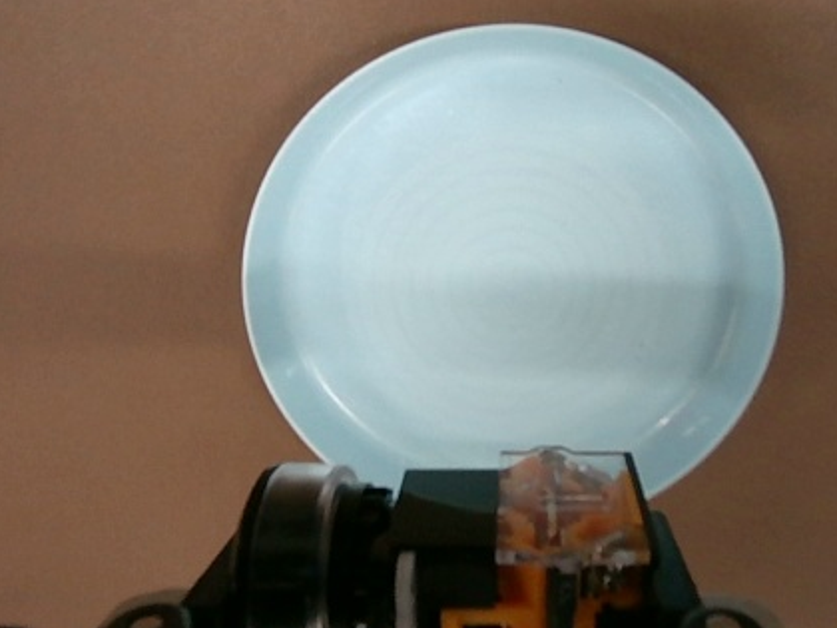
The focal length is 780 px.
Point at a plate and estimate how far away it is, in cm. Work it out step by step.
Location: (513, 238)
Endpoints: (246, 251), (782, 263)
Size in the image = sqrt((782 - 246)**2 + (263 - 251)**2) = 536 px
Physical size ~ 18.2 cm
Distance from the camera = focal length * physical size / size in the image = 780 * 18.2 / 536 = 26.5 cm
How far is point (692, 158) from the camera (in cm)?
25.9
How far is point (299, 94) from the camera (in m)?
0.261
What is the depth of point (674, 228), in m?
0.269
